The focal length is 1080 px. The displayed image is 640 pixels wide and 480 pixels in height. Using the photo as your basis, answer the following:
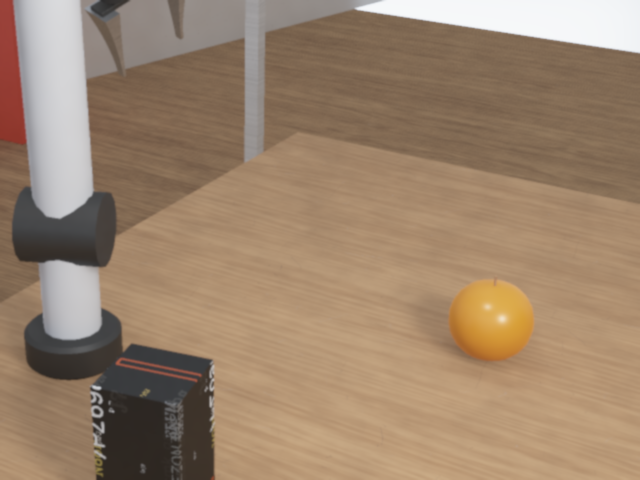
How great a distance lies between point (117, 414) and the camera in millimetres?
790

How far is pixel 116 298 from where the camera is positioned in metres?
1.157

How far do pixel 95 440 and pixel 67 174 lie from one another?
9.87 inches

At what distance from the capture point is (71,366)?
0.998 meters

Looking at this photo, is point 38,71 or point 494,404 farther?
point 494,404

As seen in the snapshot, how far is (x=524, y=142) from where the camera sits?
3828 mm

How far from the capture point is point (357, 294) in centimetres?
118.4

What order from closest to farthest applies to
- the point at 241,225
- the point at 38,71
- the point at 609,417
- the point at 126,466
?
the point at 126,466
the point at 38,71
the point at 609,417
the point at 241,225

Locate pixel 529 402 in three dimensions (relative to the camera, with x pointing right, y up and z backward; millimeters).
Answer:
(195, -151, -1001)

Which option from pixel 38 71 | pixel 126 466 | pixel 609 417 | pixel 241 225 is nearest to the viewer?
pixel 126 466

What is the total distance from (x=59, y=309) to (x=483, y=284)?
0.404m

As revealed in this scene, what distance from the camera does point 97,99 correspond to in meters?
4.106

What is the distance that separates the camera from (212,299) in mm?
1162

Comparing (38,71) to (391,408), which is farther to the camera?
(391,408)

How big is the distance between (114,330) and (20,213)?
0.147m

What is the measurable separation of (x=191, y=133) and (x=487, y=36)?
6.488 feet

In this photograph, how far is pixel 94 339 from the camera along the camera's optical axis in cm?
101.0

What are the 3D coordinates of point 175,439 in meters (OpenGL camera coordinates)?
(-0.105, -0.145, -0.783)

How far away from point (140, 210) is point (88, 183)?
2235 millimetres

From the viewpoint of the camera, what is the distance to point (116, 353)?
40.45 inches

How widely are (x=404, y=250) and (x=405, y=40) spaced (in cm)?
391.0

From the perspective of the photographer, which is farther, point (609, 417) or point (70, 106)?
point (609, 417)

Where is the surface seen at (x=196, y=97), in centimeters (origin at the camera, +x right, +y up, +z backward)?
(-47.8, 55.1, -417.1)
